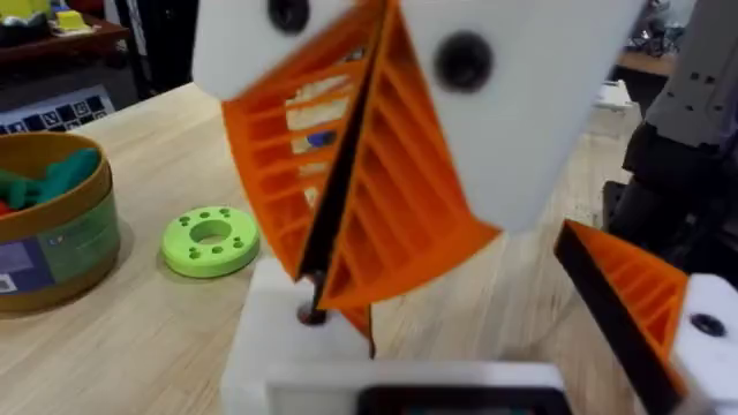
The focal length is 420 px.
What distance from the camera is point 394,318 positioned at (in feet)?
1.17

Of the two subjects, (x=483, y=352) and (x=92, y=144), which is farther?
(x=92, y=144)

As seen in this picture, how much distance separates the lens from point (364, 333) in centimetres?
16.1

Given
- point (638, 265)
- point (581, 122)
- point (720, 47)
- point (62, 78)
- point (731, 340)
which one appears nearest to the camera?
point (581, 122)

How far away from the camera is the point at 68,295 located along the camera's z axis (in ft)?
1.13

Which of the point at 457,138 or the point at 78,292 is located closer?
the point at 457,138

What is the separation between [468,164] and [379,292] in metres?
0.05

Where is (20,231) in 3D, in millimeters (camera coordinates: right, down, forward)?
(-238, 13, 289)

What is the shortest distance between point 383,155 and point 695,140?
0.38 m

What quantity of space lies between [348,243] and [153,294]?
0.30 meters

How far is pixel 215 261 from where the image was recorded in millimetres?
372

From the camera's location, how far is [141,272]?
1.250ft

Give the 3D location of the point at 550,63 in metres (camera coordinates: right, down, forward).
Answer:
(0.037, -0.029, 0.084)

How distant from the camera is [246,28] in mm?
109

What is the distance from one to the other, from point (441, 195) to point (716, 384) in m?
0.10

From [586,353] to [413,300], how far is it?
0.480ft

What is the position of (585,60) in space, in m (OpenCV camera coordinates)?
(0.042, -0.029, 0.081)

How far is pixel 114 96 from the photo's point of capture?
112.46 inches

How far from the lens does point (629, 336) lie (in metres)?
0.15

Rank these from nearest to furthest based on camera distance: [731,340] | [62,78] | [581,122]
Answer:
[581,122]
[731,340]
[62,78]

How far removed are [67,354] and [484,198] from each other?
0.34 metres

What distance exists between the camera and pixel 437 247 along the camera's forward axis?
114 mm

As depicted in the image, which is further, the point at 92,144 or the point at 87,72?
the point at 87,72
